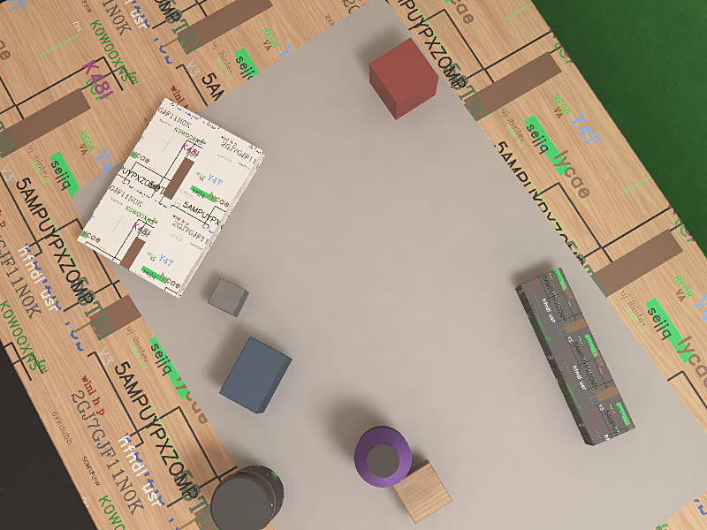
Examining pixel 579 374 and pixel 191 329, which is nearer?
pixel 579 374

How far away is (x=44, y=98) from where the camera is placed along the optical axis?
3.180 feet

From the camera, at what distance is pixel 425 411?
2.941 feet

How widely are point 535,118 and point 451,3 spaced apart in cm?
17.2

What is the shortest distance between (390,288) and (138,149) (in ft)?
1.072

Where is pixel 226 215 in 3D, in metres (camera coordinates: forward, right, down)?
(0.933, -0.144, -0.057)

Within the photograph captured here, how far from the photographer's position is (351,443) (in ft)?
2.930

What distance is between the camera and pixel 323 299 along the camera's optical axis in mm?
920

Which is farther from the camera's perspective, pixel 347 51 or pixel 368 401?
pixel 347 51

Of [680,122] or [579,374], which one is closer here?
[579,374]

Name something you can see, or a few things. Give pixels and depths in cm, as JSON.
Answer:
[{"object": "box", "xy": [255, 375], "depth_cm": 85.2}]

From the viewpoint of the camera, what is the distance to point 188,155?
3.052ft

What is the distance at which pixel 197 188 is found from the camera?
924 mm

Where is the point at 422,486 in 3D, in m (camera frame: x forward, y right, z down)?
(0.840, 0.071, 0.227)

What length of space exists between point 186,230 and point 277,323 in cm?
14.6

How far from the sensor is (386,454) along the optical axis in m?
0.754

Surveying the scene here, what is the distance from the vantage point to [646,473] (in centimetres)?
87.9

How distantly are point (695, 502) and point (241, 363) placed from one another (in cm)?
50.3
